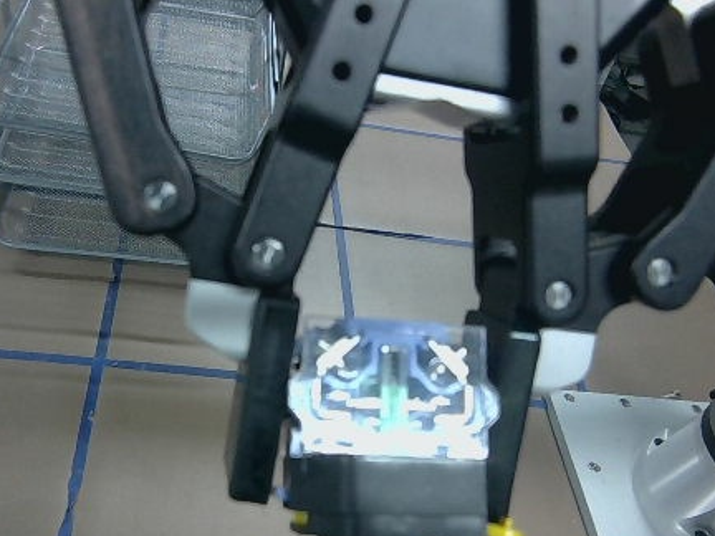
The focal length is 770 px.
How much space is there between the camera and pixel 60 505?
1.837 ft

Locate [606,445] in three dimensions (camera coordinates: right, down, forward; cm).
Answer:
(23.4, 16.8, 72.9)

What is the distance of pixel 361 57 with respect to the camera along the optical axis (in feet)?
0.401

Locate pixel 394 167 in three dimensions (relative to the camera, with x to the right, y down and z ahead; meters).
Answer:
(0.049, -0.132, 1.034)

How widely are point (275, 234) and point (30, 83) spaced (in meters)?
0.703

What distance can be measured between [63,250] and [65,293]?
0.162 feet

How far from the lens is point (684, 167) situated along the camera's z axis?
148 mm

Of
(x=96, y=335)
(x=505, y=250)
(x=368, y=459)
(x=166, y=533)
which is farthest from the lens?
(x=96, y=335)

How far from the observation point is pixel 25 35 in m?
0.782

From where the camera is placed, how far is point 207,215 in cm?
12.8

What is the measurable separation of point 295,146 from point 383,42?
0.021 metres

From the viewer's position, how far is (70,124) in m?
0.701

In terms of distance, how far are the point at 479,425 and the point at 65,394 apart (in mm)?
575

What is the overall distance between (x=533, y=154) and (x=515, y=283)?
2.5 cm

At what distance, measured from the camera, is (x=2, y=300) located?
2.282ft

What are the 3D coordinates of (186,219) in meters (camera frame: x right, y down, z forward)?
(-0.028, -0.008, 0.126)

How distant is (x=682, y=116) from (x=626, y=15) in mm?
29

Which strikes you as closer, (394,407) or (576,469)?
(394,407)

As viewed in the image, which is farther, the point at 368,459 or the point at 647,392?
the point at 647,392

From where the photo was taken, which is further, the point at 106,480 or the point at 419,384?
the point at 106,480

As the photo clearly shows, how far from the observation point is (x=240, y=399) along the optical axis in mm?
131

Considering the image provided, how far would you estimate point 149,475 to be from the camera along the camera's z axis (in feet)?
1.961

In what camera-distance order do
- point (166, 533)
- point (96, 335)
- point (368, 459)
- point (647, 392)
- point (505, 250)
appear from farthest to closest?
point (647, 392) > point (96, 335) > point (166, 533) > point (505, 250) > point (368, 459)
